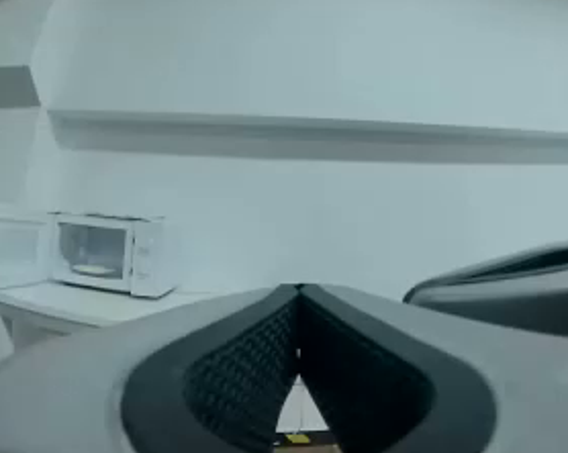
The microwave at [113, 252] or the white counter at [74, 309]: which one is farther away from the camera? microwave
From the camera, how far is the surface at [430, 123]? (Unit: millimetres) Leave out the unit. 1257
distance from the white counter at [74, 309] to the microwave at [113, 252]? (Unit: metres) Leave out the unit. 0.513
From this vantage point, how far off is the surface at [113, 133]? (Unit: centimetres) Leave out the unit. 136.1
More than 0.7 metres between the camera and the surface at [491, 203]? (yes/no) Yes
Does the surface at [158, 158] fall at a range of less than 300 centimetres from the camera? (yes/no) Yes
